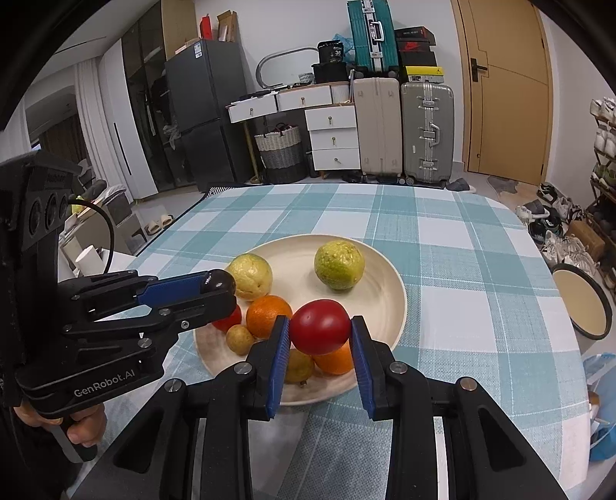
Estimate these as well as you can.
Any idea how wide the red tomato at (319, 327) is?
=> 0.030m
distance camera the plate at (379, 295)
=> 0.226m
Using depth, how far is the red tomato at (319, 327) from the plate at (379, 295)?
=> 0.130m
